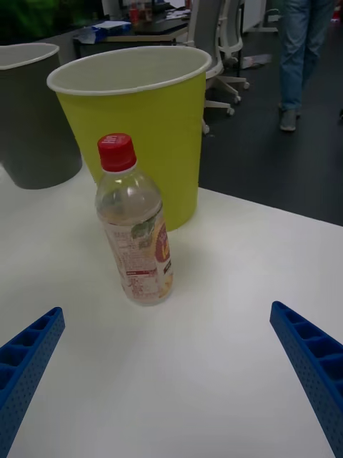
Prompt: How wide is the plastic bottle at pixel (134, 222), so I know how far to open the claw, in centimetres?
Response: About 6.2 cm.

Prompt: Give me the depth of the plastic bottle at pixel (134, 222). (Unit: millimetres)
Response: That's 264 mm.

